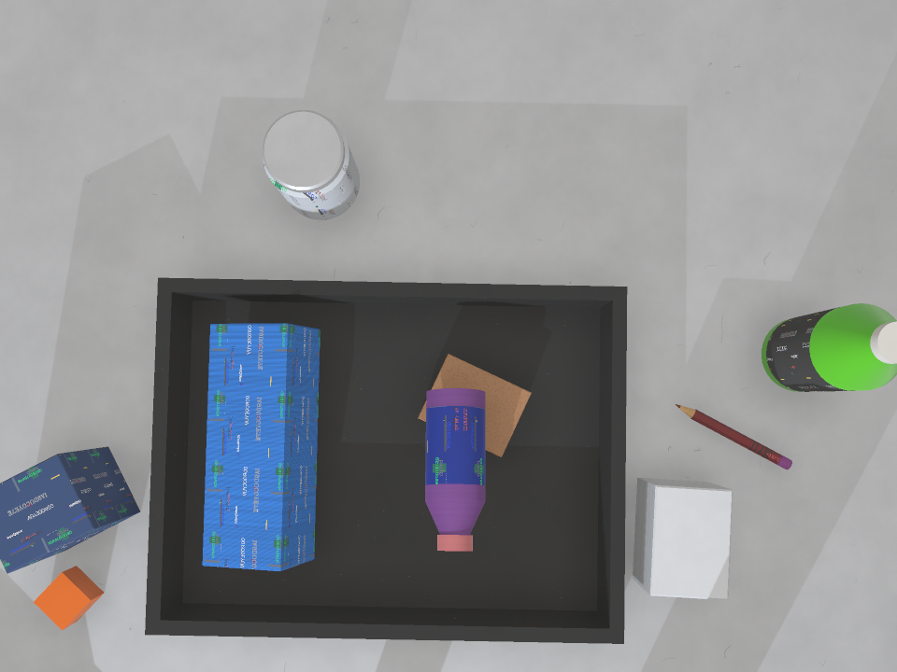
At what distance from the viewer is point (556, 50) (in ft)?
3.16

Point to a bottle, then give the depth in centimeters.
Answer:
(455, 463), 85.1 centimeters

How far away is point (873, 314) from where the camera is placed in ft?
2.56

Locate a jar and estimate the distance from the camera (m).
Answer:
(311, 164), 0.825 m

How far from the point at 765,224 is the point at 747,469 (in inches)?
8.97

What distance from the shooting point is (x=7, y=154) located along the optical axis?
3.139ft

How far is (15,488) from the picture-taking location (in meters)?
0.81

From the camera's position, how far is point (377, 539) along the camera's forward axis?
932 millimetres

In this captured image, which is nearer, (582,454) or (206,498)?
(206,498)

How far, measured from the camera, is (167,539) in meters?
0.88

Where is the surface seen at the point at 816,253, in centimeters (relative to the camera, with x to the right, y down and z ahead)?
(34.1, -7.7, 95.2)

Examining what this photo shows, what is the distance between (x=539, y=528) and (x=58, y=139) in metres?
0.57

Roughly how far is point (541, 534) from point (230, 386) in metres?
0.31

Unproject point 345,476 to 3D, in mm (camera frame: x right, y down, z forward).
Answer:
(-94, 128, 936)

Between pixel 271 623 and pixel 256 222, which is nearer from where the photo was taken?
pixel 271 623

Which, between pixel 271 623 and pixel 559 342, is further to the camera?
pixel 559 342

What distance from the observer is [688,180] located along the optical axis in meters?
0.96

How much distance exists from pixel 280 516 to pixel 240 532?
3.9 cm

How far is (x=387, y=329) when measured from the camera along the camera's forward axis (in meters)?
0.94
